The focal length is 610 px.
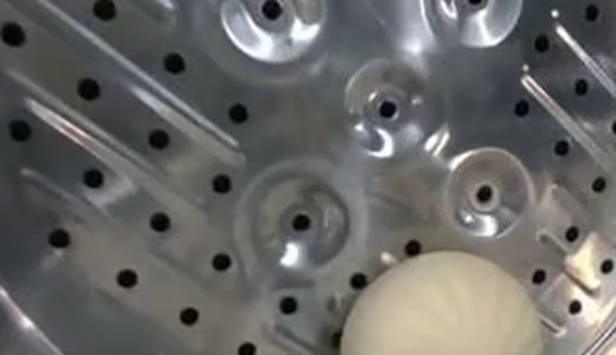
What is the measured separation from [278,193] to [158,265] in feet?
0.160

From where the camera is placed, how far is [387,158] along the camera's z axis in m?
0.228

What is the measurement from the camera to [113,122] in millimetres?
214

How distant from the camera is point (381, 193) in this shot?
9.05 inches

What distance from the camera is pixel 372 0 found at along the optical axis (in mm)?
217

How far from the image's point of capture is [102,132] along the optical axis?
8.42 inches

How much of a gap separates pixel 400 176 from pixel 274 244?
2.09 inches

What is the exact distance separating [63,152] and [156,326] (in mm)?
67

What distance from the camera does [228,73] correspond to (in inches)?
8.50

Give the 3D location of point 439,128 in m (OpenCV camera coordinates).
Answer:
(0.050, -0.019, 0.228)

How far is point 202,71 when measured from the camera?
21.5cm

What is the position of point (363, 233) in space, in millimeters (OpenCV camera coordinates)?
(21, 21, 232)

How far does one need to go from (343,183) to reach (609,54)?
0.390ft

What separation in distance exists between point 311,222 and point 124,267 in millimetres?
66

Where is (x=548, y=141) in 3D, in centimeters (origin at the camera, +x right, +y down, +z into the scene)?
(9.6, -1.5, 23.5)

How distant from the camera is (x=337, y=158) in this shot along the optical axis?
8.89 inches

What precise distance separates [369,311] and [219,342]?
2.24 inches

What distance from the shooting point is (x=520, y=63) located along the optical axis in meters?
0.228

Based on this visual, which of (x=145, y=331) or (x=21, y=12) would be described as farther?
(x=145, y=331)

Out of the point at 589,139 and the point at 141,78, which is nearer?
the point at 141,78

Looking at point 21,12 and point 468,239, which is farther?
point 468,239
